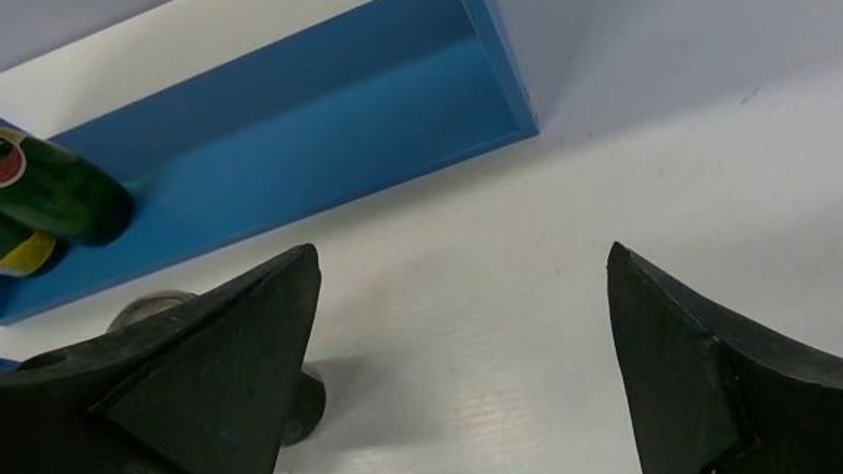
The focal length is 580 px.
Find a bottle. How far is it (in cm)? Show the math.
Pixel: (53, 192)
Endpoints: (43, 231), (72, 155)
Apparent span = sqrt((72 - 43)**2 + (231 - 155)**2) = 81 px
True span ~ 6.6 cm
Depth = focal length * true span / apparent span = 580 * 6.6 / 81 = 47.3 cm
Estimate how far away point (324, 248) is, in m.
0.443
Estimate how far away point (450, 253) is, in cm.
40.9
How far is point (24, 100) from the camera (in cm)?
66.0
